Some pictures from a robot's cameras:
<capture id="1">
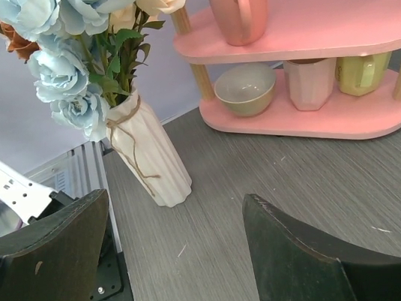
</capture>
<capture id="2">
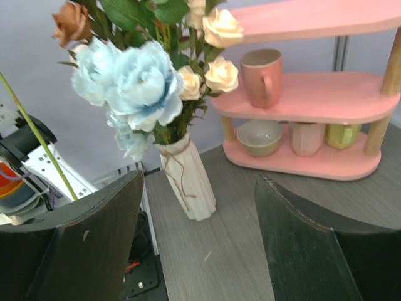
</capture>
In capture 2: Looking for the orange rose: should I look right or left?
left
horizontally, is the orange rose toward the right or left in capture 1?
left
